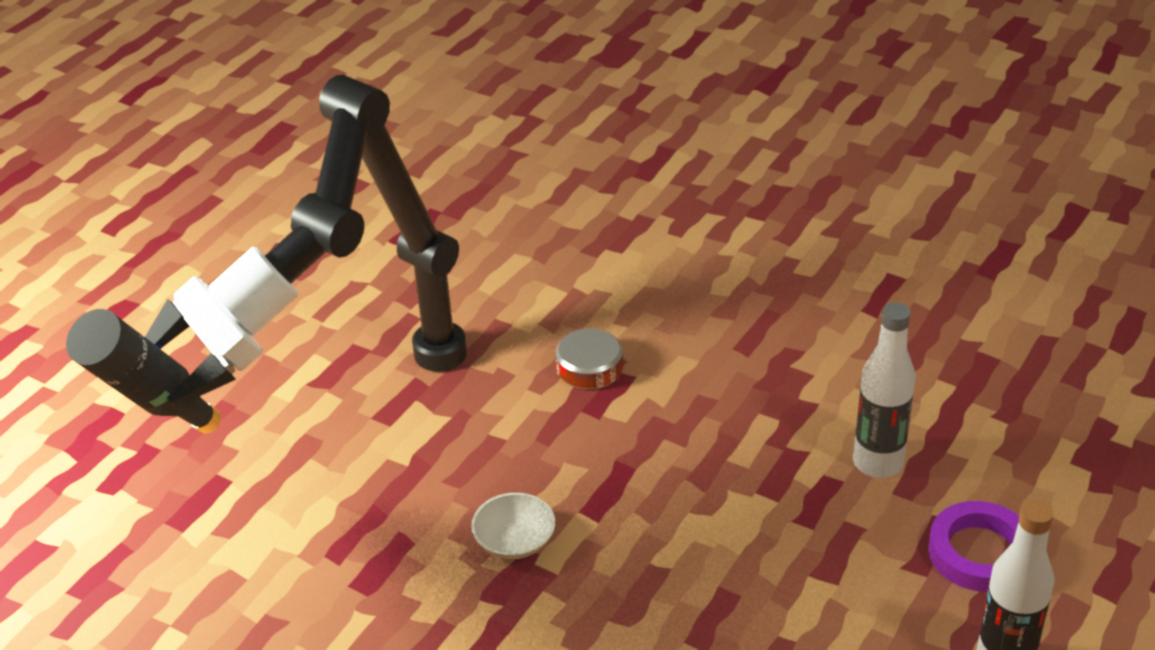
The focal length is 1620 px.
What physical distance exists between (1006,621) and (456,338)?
0.790 metres

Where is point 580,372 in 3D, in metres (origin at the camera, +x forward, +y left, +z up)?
(2.021, -0.004, -0.059)

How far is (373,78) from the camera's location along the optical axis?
2.621 m

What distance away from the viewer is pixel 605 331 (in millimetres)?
2072

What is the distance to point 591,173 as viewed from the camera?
239.9 centimetres

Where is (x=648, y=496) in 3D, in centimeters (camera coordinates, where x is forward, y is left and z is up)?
(189.9, -8.3, -20.0)

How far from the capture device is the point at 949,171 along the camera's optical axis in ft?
7.778

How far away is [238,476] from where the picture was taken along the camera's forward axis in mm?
1948

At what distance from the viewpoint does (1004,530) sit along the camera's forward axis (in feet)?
5.988

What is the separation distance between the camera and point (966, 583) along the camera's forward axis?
69.77 inches

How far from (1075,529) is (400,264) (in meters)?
0.962

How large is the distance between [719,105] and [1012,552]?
1117mm

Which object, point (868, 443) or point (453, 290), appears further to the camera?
point (453, 290)

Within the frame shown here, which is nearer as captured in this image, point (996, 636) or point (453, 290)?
point (996, 636)

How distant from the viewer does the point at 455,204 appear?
235.2 cm

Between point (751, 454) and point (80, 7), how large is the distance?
1.565 metres

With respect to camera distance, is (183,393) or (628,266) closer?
(183,393)
